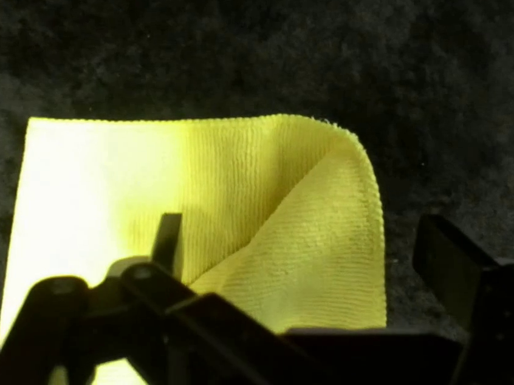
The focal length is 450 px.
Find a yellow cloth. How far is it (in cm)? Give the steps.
Location: (265, 179)
Endpoints: (12, 232), (382, 221)
Size in pixels = sqrt((382 - 12)^2 + (232 - 221)^2) = 370 px
Actual size ≈ 14.0 cm
Depth = focal length * actual size / size in pixels = 450 * 14.0 / 370 = 17.0 cm
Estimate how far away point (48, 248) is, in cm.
17.7
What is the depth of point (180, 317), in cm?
9.0
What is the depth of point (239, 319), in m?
0.09
